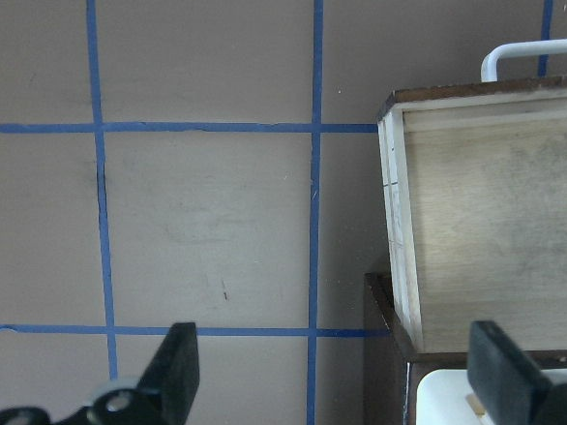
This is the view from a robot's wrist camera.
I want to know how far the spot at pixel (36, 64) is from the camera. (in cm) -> 50.0cm
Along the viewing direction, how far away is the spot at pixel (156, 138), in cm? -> 50.6cm
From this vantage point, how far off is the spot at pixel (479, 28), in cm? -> 47.0cm
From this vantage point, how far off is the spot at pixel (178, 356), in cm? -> 12.4cm
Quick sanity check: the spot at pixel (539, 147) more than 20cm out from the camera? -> yes
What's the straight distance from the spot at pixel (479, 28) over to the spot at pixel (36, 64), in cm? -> 47.6cm
